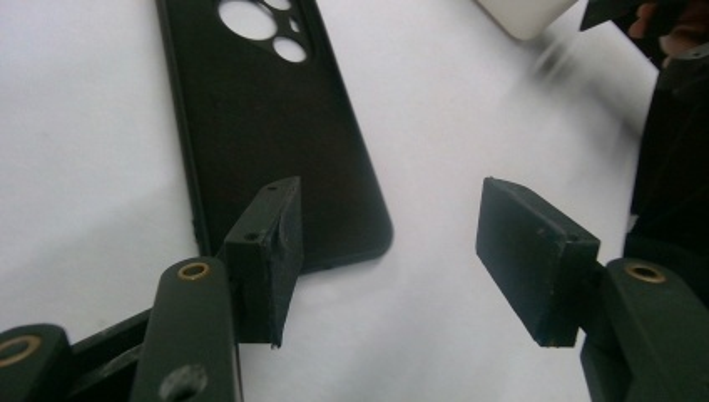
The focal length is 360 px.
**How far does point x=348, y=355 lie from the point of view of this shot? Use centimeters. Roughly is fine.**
around 14 cm

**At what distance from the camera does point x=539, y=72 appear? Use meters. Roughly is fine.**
around 0.31 m

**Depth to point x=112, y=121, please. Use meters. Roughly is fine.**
around 0.13 m

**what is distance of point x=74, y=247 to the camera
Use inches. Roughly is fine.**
around 4 in

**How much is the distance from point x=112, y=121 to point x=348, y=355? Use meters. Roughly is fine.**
around 0.12 m

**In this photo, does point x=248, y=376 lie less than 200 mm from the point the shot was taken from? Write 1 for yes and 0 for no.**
1

